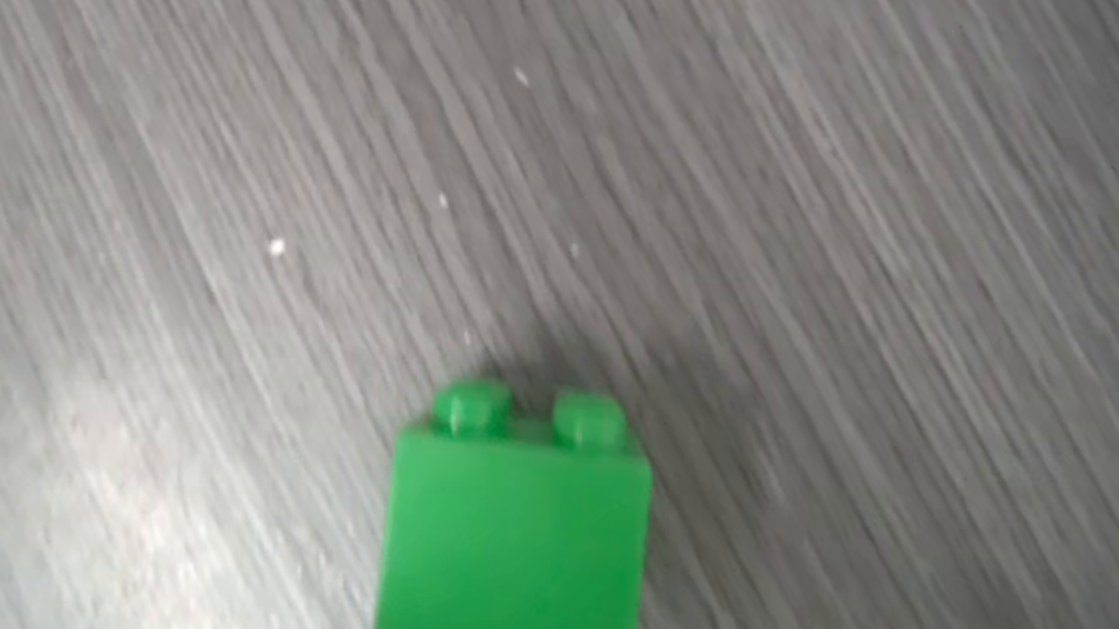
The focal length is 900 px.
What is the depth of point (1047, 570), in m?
0.131
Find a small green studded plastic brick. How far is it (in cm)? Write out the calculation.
Location: (518, 498)
Edges: (383, 572), (638, 604)
Size in pixels = √((638 - 383)² + (604 - 572)²) = 257 px
Actual size ≈ 3.0 cm
Depth = focal length · actual size / size in pixels = 900 · 3.0 / 257 = 10.5 cm
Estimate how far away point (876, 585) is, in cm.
13.3
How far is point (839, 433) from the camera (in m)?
0.134
